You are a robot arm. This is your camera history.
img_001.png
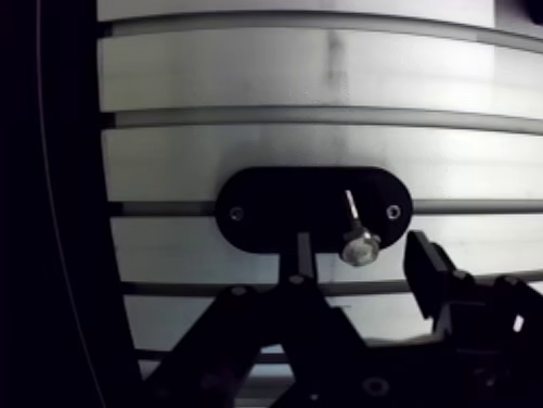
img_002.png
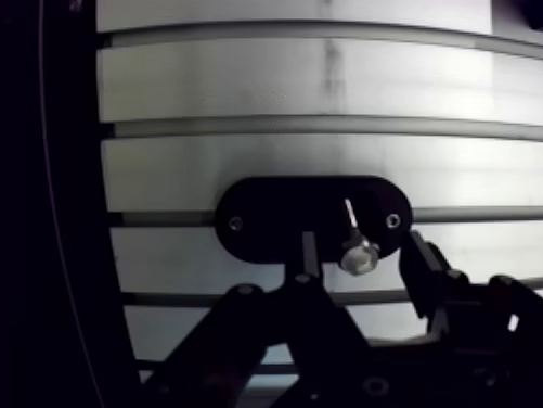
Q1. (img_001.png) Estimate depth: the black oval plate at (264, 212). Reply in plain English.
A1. I'd say 21.1 centimeters.

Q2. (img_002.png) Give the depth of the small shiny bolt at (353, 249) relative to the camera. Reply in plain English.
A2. Looks like 17.2 centimeters.

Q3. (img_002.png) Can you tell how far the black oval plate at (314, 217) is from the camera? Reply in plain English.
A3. Estimated at 20.9 centimeters.

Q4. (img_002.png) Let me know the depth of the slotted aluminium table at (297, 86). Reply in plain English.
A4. Around 20.6 centimeters.

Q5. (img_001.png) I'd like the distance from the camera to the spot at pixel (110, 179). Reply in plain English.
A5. I'd say 21.9 centimeters.

